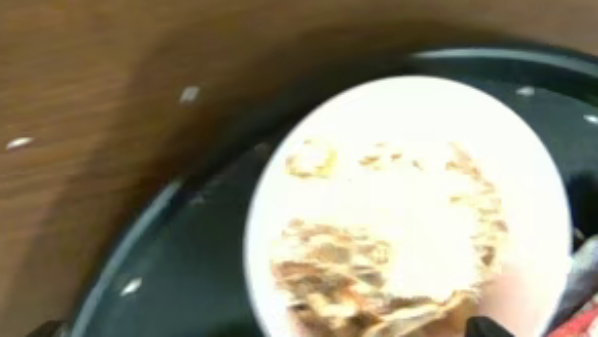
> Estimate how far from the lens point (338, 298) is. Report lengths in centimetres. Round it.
Its depth is about 26 cm.
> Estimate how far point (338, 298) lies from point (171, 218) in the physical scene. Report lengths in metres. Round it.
That's roughly 0.07 m.
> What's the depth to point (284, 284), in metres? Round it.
It's roughly 0.26 m from the lens.
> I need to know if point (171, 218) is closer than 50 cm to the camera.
Yep
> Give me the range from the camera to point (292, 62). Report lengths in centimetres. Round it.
Approximately 28 cm.
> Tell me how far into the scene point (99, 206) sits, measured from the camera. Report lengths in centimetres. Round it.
Roughly 27 cm from the viewpoint.
